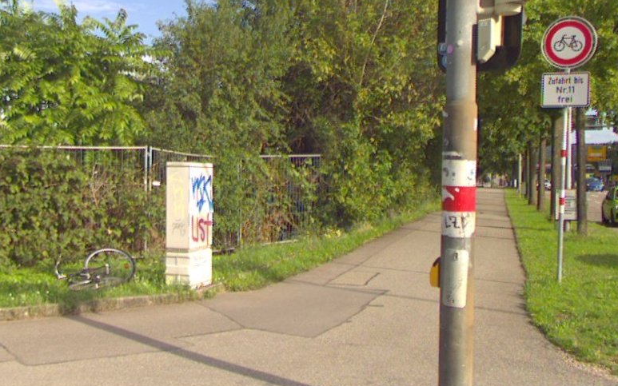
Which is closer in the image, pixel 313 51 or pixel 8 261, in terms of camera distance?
pixel 8 261

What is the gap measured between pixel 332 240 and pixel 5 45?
282 inches

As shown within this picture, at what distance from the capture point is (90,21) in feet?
45.5

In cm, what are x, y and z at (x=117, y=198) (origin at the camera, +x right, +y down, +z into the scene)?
(-317, 9, 1286)

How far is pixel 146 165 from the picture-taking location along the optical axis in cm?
1290

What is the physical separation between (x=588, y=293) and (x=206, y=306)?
482 cm

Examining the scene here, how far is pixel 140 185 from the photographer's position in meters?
13.2

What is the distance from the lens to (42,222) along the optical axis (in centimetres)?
1206

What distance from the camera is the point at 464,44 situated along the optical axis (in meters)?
18.5

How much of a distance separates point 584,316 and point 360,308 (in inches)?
89.9

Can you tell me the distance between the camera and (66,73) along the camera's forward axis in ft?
45.0

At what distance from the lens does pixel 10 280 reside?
9261mm

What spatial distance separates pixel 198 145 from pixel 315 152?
586cm

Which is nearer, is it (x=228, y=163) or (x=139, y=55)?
(x=139, y=55)

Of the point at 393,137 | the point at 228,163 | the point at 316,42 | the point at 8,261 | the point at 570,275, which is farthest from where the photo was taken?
the point at 393,137

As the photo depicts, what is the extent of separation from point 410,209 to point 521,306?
62.4 ft

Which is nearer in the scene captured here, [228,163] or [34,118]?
[34,118]

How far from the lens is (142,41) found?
47.5ft

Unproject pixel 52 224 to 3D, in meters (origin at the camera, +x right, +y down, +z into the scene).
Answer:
(-4.07, 0.49, 12.15)

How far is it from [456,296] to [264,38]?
695 centimetres

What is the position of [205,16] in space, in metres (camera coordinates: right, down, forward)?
(-1.89, -3.09, 14.24)

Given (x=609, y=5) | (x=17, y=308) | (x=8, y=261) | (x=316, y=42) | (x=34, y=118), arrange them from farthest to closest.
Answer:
(x=609, y=5) → (x=316, y=42) → (x=34, y=118) → (x=8, y=261) → (x=17, y=308)

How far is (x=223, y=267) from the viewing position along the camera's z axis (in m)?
10.7
